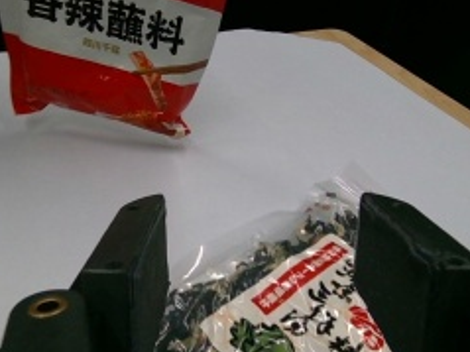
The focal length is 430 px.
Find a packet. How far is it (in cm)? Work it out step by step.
Position in the image: (111, 22)
Edge pixels: (6, 49), (211, 49)
Apparent span = 211 - 6 = 205 px
Physical span ~ 14.1 cm
Depth = focal length * physical span / apparent span = 430 * 14.1 / 205 = 29.6 cm
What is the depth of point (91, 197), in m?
0.311
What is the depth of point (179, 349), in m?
0.217
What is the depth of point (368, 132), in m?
0.418
